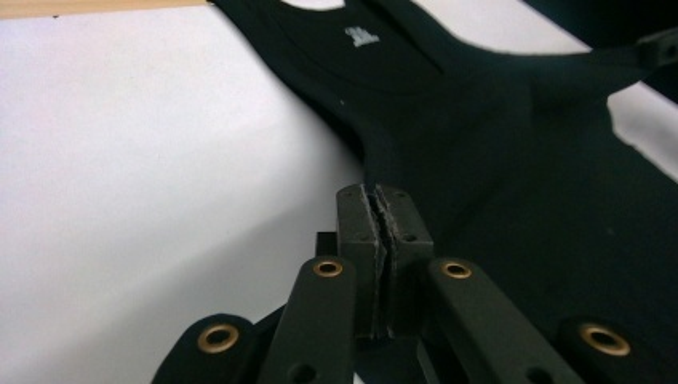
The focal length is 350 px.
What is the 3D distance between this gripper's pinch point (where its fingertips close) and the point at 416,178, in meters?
0.116

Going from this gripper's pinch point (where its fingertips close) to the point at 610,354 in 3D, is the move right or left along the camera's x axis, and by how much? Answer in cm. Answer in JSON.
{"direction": "right", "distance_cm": 3.1}

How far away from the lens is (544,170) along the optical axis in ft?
0.896

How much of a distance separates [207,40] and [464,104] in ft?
0.671

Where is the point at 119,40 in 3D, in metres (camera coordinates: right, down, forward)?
(-0.140, -0.097, 0.220)

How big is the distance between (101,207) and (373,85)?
202mm

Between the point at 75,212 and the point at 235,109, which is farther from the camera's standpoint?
the point at 235,109

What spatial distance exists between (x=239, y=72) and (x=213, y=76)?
0.71 inches

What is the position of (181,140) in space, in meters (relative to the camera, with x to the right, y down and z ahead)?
(-0.086, -0.029, 0.190)

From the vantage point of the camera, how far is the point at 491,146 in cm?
26.2

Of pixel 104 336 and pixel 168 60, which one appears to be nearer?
pixel 104 336

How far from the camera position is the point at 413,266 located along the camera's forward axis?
3.08 inches

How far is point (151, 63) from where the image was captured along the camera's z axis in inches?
8.54

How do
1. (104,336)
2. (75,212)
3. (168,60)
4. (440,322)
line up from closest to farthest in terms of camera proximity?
1. (440,322)
2. (104,336)
3. (75,212)
4. (168,60)

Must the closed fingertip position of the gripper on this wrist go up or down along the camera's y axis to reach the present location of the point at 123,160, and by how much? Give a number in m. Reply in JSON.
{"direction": "up", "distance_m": 0.023}

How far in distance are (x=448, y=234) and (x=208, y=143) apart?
0.484 ft

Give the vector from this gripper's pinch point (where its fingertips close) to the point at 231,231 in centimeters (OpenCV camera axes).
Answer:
(-6.2, 1.1, 5.3)

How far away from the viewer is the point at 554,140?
302 mm

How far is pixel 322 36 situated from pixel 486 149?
165mm

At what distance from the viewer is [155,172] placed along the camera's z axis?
6.81 inches

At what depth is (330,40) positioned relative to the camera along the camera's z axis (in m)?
0.295

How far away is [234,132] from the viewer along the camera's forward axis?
204 mm

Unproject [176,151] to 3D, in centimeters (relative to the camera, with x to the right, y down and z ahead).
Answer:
(-8.6, -2.2, 18.4)

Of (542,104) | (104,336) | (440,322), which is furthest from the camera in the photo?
(542,104)

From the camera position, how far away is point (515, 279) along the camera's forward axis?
203mm

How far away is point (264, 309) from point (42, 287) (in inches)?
3.29

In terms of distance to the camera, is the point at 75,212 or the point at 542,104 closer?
the point at 75,212
